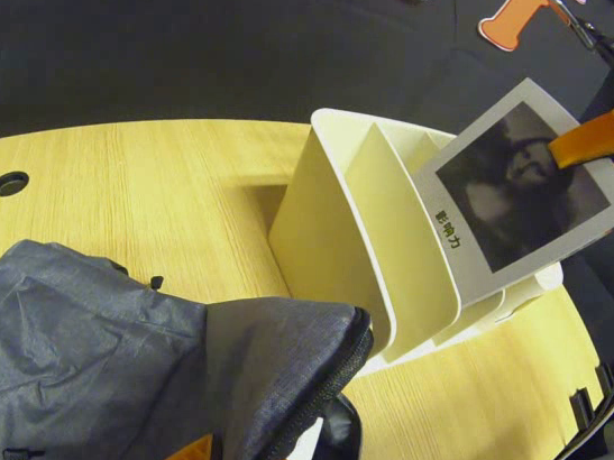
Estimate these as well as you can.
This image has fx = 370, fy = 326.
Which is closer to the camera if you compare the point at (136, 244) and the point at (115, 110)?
point at (136, 244)

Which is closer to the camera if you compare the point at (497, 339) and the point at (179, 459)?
point at (179, 459)

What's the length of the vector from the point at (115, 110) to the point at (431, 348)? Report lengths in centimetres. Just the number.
60.1

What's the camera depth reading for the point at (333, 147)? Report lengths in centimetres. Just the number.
38.3

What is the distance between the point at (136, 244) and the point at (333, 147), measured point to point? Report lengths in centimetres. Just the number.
24.9

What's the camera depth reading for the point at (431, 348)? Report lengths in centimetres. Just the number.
41.6

